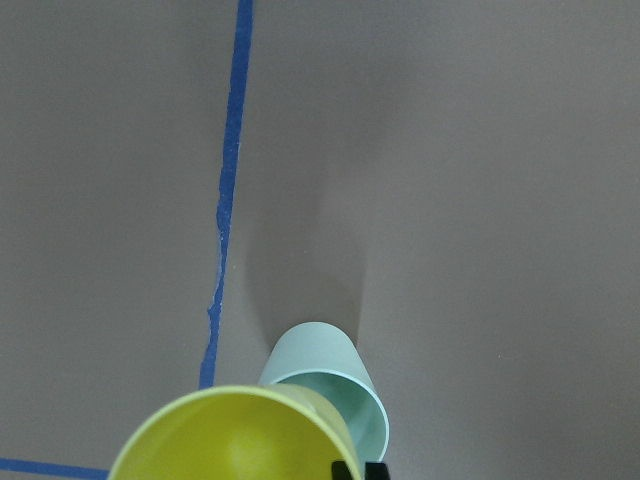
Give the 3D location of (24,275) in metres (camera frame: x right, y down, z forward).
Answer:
(-0.195, 0.025, 0.304)

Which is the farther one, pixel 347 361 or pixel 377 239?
pixel 377 239

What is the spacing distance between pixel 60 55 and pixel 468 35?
0.241 m

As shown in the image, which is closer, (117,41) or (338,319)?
(117,41)

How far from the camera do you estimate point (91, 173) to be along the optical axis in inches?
11.34

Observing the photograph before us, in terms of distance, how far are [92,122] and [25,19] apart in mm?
66

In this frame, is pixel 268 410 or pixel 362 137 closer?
pixel 268 410

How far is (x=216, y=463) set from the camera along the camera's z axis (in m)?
0.207

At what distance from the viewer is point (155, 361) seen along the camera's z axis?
321 mm

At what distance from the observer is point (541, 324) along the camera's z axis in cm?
32.0

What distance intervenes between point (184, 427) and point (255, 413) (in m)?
0.034

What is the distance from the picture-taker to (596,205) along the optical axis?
300mm

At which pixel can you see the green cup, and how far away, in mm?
(317, 362), 241 mm

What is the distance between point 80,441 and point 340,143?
28.4 cm

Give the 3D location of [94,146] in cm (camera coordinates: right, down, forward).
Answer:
(-13.9, -5.7, 28.4)

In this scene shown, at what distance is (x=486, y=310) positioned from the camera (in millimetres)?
317

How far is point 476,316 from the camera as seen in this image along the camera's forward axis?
0.318 m

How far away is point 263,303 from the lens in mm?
312

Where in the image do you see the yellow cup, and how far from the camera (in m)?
(229, 440), 0.210 m
